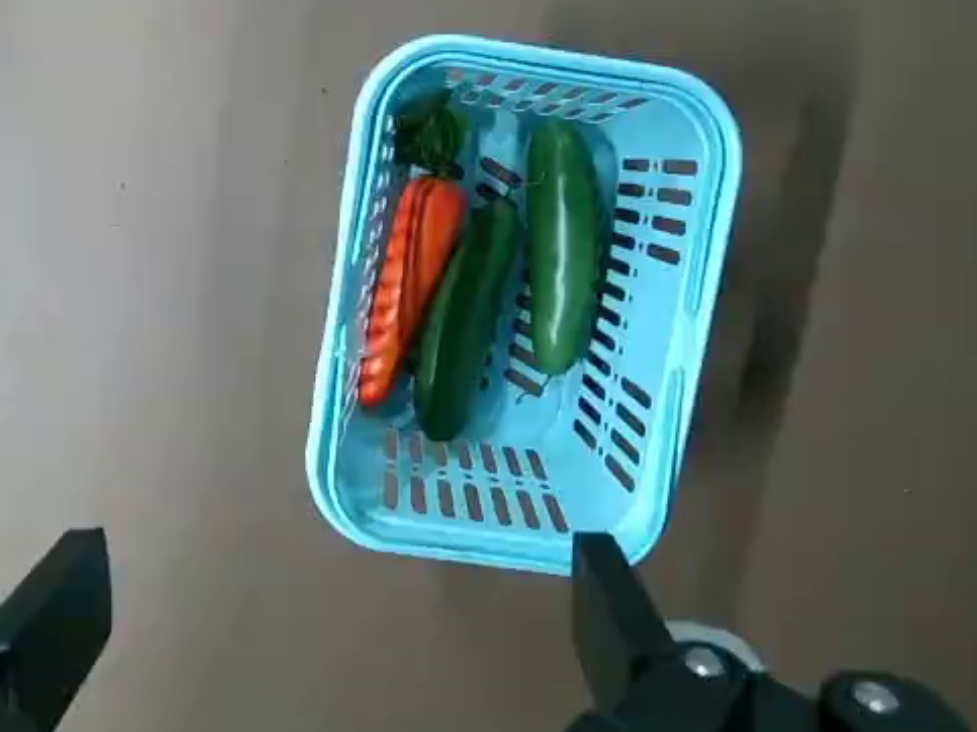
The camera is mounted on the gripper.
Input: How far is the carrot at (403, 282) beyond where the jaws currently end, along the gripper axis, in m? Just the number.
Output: 0.368
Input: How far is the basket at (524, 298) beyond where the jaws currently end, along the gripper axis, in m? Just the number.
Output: 0.404
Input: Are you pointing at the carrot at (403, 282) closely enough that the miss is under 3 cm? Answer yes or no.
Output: yes
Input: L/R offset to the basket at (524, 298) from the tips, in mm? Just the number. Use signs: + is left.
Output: -104
